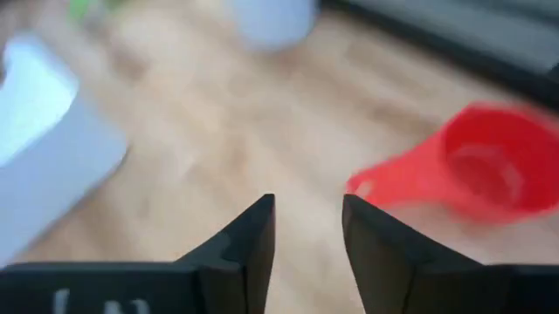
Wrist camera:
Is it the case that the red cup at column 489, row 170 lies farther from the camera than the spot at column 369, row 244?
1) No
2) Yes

2

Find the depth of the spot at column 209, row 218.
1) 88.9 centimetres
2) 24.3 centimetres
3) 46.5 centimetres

2

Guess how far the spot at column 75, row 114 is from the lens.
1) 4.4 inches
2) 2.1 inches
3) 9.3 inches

3

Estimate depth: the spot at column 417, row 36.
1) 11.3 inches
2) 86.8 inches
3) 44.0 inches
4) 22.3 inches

1

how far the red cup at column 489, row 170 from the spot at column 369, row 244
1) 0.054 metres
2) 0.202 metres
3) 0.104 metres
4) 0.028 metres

2

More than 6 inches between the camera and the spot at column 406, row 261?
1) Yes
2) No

2

